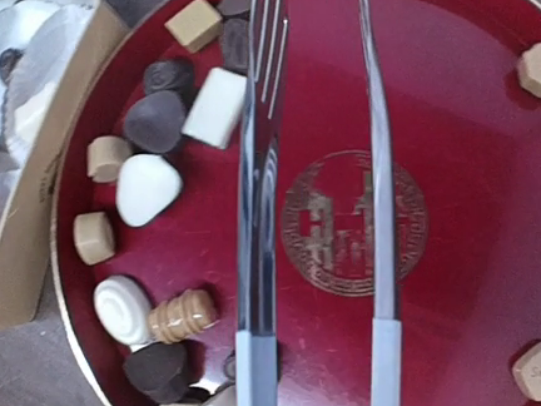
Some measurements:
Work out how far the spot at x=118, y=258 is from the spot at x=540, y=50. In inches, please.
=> about 9.7 in
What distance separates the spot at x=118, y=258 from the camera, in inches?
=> about 8.5 in
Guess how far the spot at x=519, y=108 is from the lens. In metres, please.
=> about 0.192 m
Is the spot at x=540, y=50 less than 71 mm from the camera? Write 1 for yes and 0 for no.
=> 0
